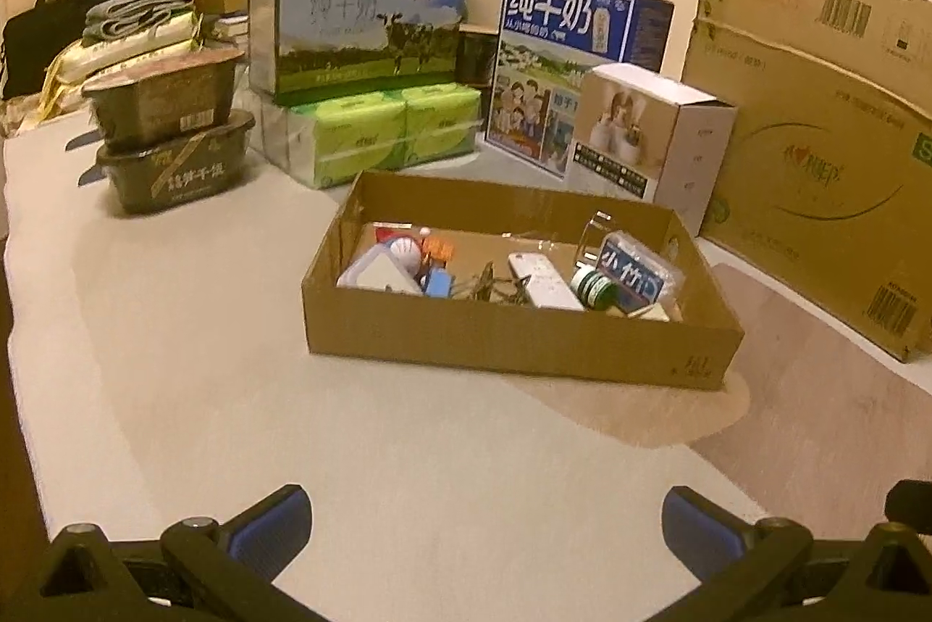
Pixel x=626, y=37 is 8.6in above the table.
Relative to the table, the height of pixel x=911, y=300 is 3.0in.
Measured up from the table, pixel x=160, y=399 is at 0.0in.
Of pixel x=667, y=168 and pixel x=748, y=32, pixel x=748, y=32 is higher.
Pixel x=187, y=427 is 0.0in above the table.
